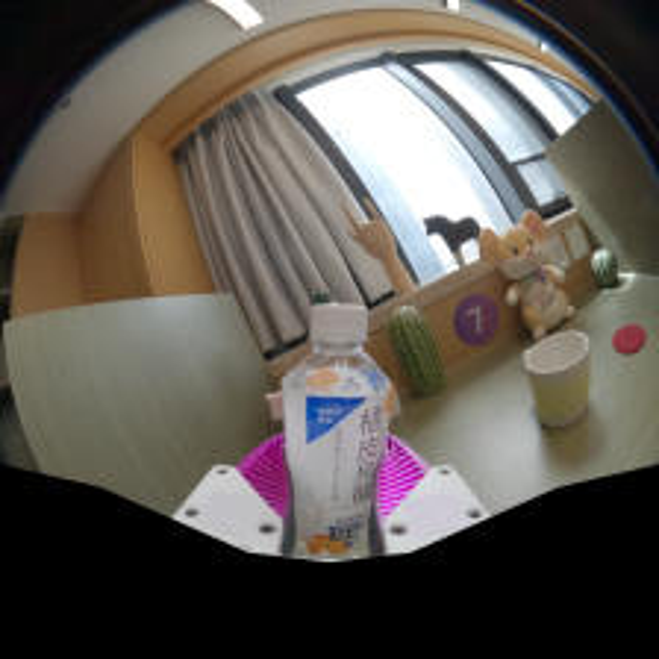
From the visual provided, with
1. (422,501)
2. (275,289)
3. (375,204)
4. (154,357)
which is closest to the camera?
(422,501)

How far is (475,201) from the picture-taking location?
1020mm

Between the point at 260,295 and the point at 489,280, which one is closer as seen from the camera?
the point at 489,280

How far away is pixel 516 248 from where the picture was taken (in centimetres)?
39.4

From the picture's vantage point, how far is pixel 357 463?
4.05 inches

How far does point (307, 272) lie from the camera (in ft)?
2.766

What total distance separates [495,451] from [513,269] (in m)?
0.361

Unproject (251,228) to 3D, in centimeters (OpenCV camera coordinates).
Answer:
(-29.1, -37.2, 87.0)

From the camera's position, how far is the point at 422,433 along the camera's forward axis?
37.2 cm

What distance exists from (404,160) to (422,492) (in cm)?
136.6

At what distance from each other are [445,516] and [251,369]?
1.800 ft

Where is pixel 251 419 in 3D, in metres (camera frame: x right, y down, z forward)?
(-0.159, 0.182, 0.480)

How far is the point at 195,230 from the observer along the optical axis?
1029mm

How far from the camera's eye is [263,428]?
49.9 cm

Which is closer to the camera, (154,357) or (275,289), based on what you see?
(154,357)

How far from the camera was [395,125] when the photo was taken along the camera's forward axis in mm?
1018

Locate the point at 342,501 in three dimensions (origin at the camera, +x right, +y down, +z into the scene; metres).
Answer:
(0.006, 0.084, 0.104)

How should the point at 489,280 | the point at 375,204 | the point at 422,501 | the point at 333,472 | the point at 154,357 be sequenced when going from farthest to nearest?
the point at 375,204
the point at 489,280
the point at 154,357
the point at 333,472
the point at 422,501

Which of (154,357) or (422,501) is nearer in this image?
(422,501)

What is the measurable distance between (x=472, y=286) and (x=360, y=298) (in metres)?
0.401

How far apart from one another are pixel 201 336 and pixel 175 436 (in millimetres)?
210

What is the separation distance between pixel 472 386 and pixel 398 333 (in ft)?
0.579

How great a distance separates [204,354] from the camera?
0.438 metres
